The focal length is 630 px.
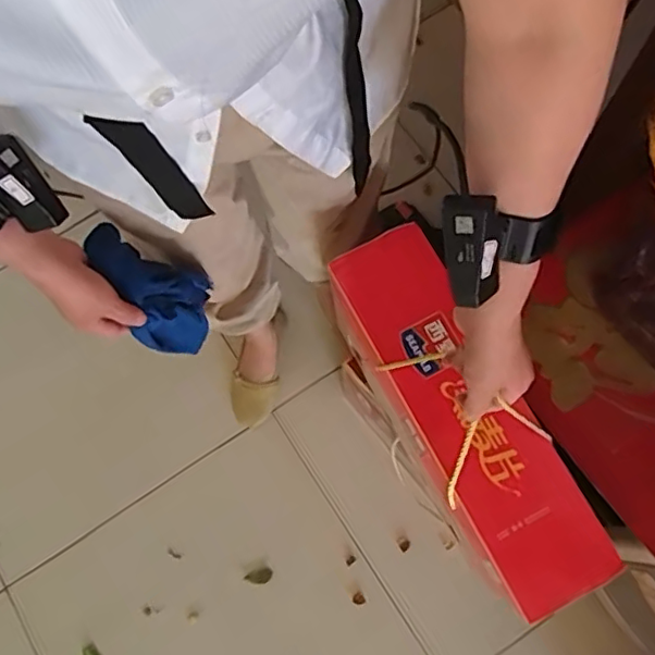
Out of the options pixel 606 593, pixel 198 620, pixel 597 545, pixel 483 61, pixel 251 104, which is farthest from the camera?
pixel 198 620

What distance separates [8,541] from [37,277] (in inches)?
39.11

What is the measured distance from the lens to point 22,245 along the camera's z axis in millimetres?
509

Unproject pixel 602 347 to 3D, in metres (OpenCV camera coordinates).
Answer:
(0.327, 0.024, 0.753)

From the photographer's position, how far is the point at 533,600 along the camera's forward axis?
2.001 feet

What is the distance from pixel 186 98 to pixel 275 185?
42.4 cm

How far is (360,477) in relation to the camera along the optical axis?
124.4cm

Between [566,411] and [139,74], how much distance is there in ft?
1.98

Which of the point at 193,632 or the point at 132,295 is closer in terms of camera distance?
the point at 132,295

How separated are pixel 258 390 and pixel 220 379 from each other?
107 millimetres

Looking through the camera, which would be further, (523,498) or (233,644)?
(233,644)

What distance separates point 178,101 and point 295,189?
0.40 metres

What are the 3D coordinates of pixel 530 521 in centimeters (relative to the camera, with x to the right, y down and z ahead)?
(20.2, 19.3, 62.9)

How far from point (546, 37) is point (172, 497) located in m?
1.15

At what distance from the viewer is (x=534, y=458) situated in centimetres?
64.2

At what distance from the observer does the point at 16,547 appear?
129.5 cm

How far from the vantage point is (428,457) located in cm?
67.0

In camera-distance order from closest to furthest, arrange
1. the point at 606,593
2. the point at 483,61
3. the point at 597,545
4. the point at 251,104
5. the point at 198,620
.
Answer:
the point at 483,61 < the point at 251,104 < the point at 597,545 < the point at 606,593 < the point at 198,620

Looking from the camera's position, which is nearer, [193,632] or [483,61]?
[483,61]

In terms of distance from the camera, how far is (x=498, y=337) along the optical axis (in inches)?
19.20

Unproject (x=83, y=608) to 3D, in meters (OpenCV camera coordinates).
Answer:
(-0.471, 0.542, 1.219)

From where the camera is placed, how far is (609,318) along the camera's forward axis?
750 mm

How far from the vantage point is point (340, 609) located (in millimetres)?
1168
